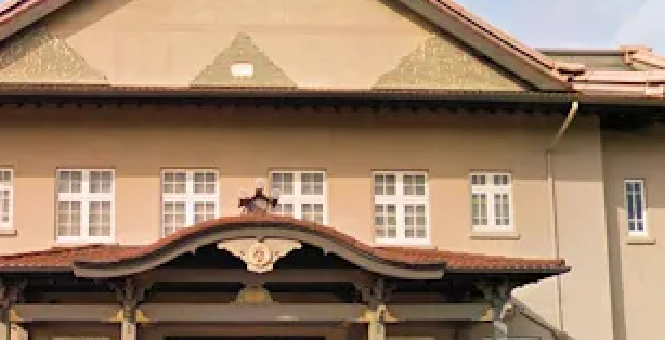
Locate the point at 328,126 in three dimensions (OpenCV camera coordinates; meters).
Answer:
(-0.12, -0.86, 18.80)

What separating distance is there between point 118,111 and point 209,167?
211cm

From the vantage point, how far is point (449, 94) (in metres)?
18.2

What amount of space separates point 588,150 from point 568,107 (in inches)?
45.0

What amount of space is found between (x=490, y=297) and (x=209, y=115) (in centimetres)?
636

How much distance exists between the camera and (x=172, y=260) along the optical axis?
48.6 ft

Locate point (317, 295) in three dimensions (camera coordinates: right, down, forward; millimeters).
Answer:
(-303, 2364, 17529)

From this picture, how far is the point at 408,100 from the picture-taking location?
1805cm

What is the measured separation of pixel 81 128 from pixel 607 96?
1047 cm

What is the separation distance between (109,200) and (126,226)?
24.7 inches

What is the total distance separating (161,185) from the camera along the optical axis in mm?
17939

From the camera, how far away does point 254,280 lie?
15.6m

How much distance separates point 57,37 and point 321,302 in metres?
7.25

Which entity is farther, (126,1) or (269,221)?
(126,1)

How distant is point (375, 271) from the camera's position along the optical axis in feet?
50.6

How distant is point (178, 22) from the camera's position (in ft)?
60.4

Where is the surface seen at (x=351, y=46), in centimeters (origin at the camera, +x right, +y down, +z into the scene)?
(36, -248, 1901)

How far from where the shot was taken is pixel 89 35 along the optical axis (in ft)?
59.0

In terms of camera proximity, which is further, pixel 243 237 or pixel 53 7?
pixel 53 7

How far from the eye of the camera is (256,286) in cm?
1585
